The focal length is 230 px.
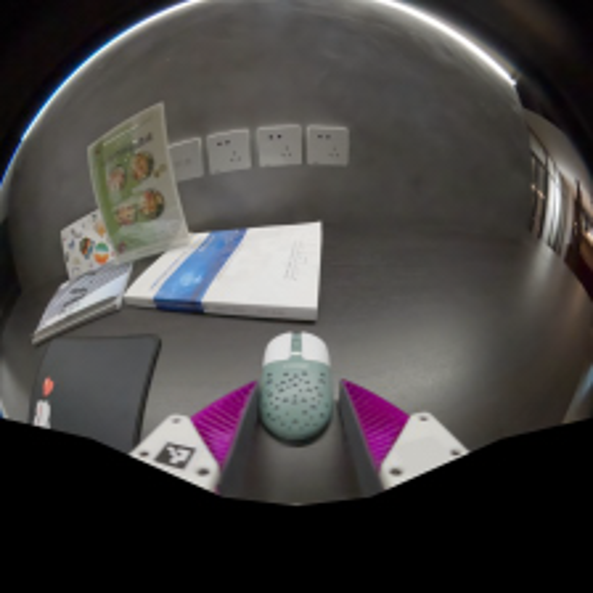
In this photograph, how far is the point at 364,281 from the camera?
33.7 centimetres

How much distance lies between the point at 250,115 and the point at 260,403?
1.593 feet

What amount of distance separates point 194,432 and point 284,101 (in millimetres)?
520

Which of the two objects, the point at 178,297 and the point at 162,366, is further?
the point at 178,297

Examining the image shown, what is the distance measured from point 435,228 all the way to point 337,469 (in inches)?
24.02

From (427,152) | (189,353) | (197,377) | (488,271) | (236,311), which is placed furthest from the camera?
(427,152)

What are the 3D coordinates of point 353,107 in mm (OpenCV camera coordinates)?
(120, -401, 355)

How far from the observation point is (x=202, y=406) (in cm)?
18.1

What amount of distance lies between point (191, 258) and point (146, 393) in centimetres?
24.2

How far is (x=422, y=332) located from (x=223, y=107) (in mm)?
525

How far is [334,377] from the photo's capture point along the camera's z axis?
20.8cm

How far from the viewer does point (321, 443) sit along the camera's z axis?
15.5 cm

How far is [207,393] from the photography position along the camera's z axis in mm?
193

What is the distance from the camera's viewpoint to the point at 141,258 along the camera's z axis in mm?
421

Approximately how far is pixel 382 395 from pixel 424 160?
1.796 ft

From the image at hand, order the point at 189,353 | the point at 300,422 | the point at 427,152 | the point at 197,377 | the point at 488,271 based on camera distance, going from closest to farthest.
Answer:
the point at 300,422 < the point at 197,377 < the point at 189,353 < the point at 488,271 < the point at 427,152

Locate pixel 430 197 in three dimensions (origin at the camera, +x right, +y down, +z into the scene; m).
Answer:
(0.348, -0.258, 0.492)

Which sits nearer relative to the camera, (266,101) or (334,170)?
(266,101)

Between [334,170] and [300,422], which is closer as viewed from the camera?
[300,422]

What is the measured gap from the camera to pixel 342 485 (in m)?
0.123

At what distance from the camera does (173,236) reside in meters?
0.405

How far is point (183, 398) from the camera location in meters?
0.186

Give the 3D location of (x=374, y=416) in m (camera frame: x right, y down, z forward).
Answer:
(0.042, 0.065, 0.107)
